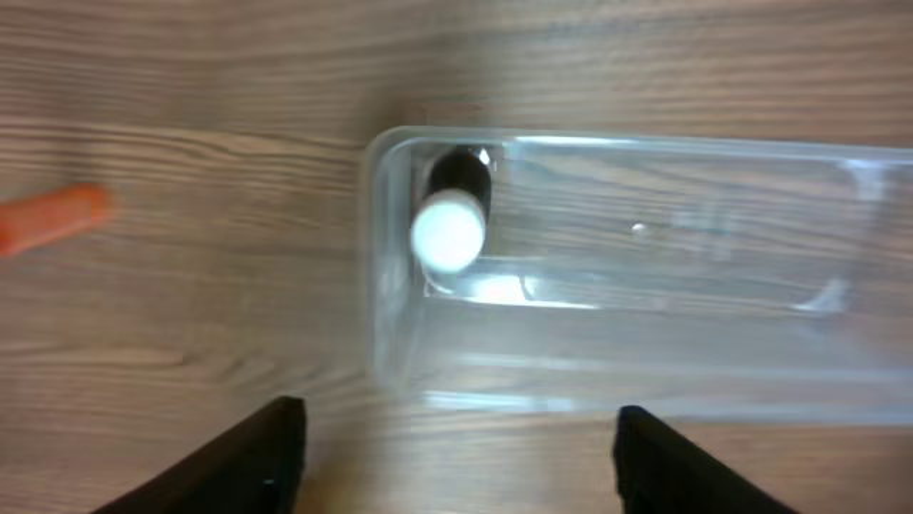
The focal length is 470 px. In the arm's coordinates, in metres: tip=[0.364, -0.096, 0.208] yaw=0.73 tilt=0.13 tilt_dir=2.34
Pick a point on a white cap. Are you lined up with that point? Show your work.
White cap: pixel (448, 223)
Spot straight below the gripper: (457, 264)
Offset right in the image ~ -0.004 m
Offset up in the image ~ 0.018 m
Image right, in the arm's axes = (cos(yaw), sin(yaw)) = (cos(0.73), sin(0.73)) = (0.745, 0.667)
Image up, in the arm's axes = (-sin(yaw), cos(yaw)) = (-0.667, 0.745)
Move = offset right * image right + offset up * image up = -0.004 * (0.745, 0.667) + 0.018 * (-0.667, 0.745) = (-0.015, 0.011) m
Target = tip + move = (0.364, -0.096) + (-0.015, 0.011) = (0.349, -0.085) m
Distance to move = sqrt((-0.015)**2 + 0.011**2) = 0.019 m
Lined up (within 0.02 m)? 0.019 < 0.02, so yes
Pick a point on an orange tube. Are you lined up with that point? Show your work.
Orange tube: pixel (43, 219)
Spot straight below the gripper: (457, 264)
Offset right in the image ~ -0.230 m
Offset up in the image ~ 0.001 m
Image right, in the arm's axes = (cos(yaw), sin(yaw)) = (cos(0.73), sin(0.73)) = (0.745, 0.667)
Image up, in the arm's axes = (-sin(yaw), cos(yaw)) = (-0.667, 0.745)
Move = offset right * image right + offset up * image up = -0.230 * (0.745, 0.667) + 0.001 * (-0.667, 0.745) = (-0.172, -0.153) m
Target = tip + move = (0.364, -0.096) + (-0.172, -0.153) = (0.192, -0.249) m
Distance to move = sqrt((-0.172)**2 + (-0.153)**2) = 0.230 m
Lined up (within 0.02 m)? 0.230 >= 0.02, so no
